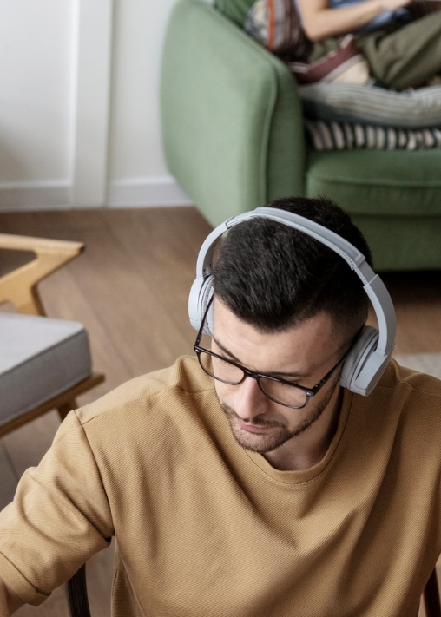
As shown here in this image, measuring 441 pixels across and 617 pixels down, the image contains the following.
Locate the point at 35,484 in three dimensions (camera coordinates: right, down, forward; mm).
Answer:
(-182, 174, 1433)

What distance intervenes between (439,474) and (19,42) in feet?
10.9

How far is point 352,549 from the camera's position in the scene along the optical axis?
1468mm

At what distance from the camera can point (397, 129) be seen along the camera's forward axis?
4010 millimetres

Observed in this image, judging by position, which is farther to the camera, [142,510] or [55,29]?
[55,29]

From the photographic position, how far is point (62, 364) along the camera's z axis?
9.18 ft

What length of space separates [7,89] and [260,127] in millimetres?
1137

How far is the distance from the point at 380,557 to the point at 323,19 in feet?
9.21

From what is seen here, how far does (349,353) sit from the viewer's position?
1.39 m

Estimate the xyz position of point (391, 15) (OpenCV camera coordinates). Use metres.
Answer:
(0.49, -0.84, 4.13)

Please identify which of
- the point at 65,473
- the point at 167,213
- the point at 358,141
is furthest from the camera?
the point at 167,213

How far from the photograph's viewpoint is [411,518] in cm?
149

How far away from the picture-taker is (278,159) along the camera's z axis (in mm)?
3820

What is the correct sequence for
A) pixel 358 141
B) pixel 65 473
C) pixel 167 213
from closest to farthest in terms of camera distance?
pixel 65 473
pixel 358 141
pixel 167 213

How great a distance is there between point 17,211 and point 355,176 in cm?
133

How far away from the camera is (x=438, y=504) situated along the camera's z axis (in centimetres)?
150

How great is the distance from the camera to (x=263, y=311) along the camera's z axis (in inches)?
52.6

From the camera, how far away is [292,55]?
4.15 m

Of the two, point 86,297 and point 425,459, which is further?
point 86,297

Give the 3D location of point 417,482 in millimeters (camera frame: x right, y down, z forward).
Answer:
(204, 179, 1484)

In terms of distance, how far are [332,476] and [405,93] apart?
2.72m

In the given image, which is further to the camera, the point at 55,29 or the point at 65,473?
the point at 55,29

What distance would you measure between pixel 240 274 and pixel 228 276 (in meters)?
0.01
